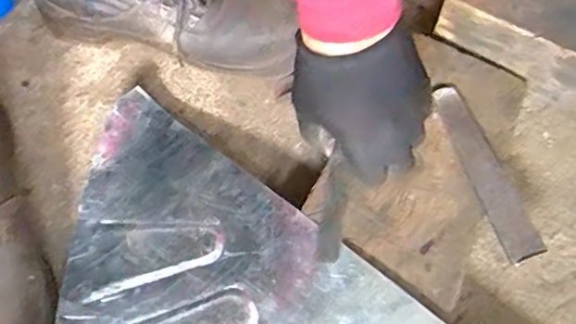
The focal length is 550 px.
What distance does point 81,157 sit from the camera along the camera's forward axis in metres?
0.56

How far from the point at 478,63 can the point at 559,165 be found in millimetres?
129

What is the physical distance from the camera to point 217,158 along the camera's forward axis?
1.716 ft

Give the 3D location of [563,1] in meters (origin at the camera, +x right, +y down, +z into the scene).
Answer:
(0.260, -0.152, 0.520)

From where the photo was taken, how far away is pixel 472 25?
539 mm

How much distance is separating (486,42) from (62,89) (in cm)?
44.2

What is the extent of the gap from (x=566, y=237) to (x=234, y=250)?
311mm

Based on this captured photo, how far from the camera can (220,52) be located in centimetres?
55.7

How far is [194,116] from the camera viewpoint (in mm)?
572

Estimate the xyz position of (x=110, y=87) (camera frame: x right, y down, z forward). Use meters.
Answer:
(-0.189, -0.080, 0.588)

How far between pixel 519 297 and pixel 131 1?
0.45 metres

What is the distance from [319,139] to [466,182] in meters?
0.15

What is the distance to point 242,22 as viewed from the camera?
0.53m

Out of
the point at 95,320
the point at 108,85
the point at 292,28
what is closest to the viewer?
the point at 95,320

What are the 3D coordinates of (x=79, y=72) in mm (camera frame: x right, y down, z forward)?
(-227, -97, 598)

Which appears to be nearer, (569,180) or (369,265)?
(369,265)

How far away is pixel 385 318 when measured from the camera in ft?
1.47

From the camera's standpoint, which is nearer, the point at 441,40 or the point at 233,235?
the point at 233,235

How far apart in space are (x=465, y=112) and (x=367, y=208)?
13.6 cm

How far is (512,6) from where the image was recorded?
0.52 meters

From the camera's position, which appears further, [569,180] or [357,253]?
[569,180]

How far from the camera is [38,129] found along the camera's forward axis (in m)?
0.57

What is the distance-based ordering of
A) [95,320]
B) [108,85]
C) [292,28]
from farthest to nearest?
[108,85] > [292,28] > [95,320]
